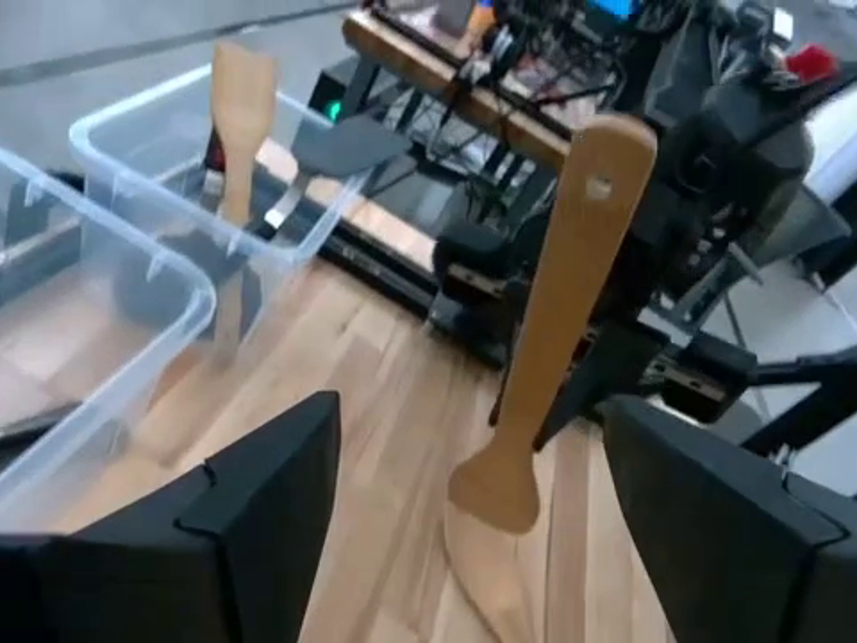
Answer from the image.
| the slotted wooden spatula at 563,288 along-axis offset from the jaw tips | 13.1cm. |
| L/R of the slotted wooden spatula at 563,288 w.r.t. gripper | Right. |
